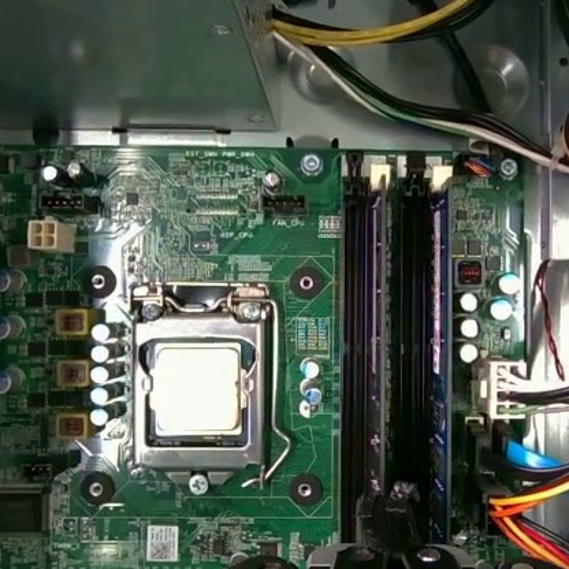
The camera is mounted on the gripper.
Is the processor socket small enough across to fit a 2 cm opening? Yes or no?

no

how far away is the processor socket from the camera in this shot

around 19.2 cm

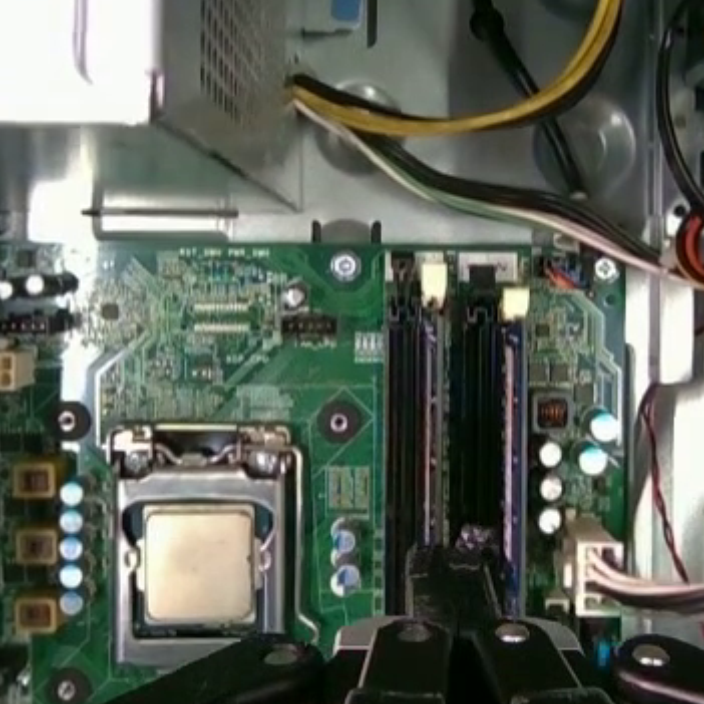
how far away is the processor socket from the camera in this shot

around 21.6 cm

